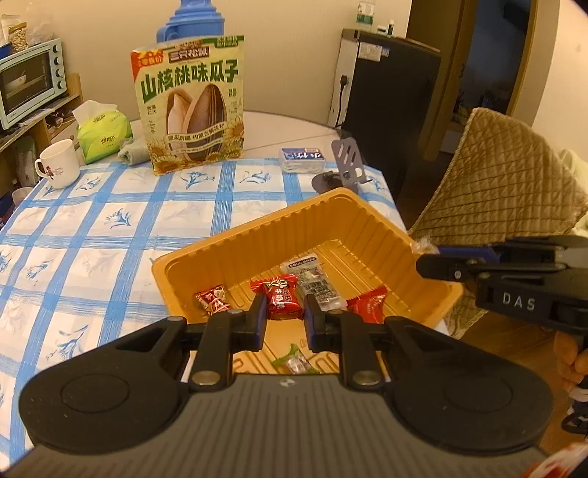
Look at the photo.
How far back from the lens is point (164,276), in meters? 0.247 metres
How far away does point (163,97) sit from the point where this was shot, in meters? 0.394 metres
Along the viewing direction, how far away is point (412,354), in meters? 0.067 metres
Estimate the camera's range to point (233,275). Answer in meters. 0.318 metres
